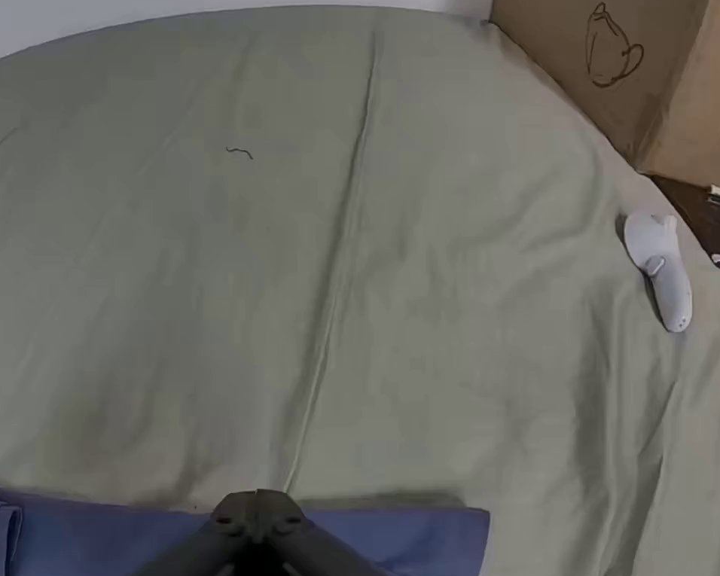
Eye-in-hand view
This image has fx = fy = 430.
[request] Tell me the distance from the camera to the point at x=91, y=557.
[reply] 16.2 centimeters
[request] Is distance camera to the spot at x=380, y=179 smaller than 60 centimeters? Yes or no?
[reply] Yes
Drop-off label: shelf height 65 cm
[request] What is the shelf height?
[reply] 65 cm
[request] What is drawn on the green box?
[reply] The box is brown cardboard, not green, and it has a simple cup-like shape with a handle drawn on it.
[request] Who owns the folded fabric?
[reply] I can't tell from the photo who owns it.
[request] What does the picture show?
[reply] A dark gripper hovers over a wrinkled grey-green cloth with blue fabric at the bottom, a white handheld device on the right and a cardboard box in the top right corner.
